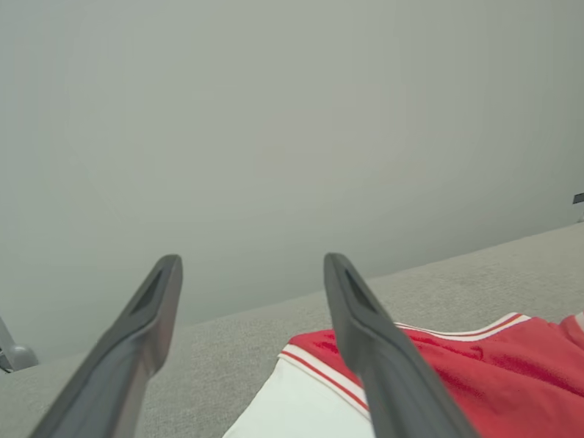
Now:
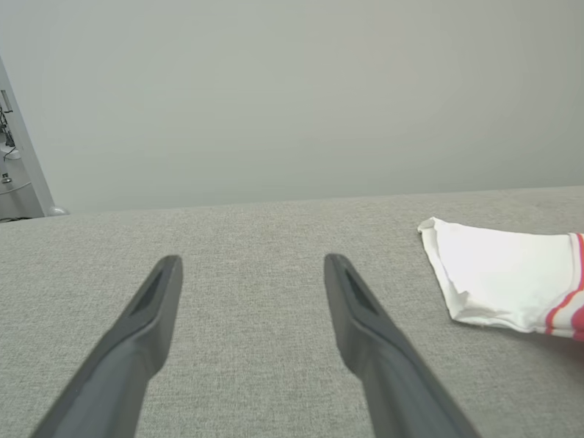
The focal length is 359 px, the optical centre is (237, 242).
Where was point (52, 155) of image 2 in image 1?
[6, 296]
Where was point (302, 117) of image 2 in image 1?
[242, 221]
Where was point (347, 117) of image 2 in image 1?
[282, 214]
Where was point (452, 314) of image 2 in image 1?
hidden
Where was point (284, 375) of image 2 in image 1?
out of view
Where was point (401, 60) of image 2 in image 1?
[318, 160]
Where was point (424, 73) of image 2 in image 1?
[340, 167]
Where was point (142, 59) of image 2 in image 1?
[84, 197]
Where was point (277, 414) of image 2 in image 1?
out of view
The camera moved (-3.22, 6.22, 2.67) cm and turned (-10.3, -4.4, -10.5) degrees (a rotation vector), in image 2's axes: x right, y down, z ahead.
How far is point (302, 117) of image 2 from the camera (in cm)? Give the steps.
Same point in image 1: (242, 221)
Lens distortion: small
Without the rotation = (242, 221) rotated by (10.3, 4.4, 10.5) degrees = (280, 159)
Parallax in y = 159 - 117 = 42 px
Pixels from centre = 159 - 242 = -83 px
Depth = (focal length × move down - pixels from centre × move ahead) / parallax = (359 × 6.22 - (-83) × 2.67) / 42 = (2232.98 - (-221.61)) / 42 = 2454.59 / 42 = 58.4 cm
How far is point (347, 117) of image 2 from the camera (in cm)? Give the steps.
Same point in image 1: (282, 214)
Lens distortion: small
Without the rotation = (282, 214) rotated by (10.3, 4.4, 10.5) degrees = (323, 159)
Parallax in y = 159 - 117 = 42 px
Pixels from centre = 159 - 242 = -83 px
Depth = (focal length × move down - pixels from centre × move ahead) / parallax = (359 × 6.22 - (-83) × 2.67) / 42 = (2232.98 - (-221.61)) / 42 = 2454.59 / 42 = 58.4 cm
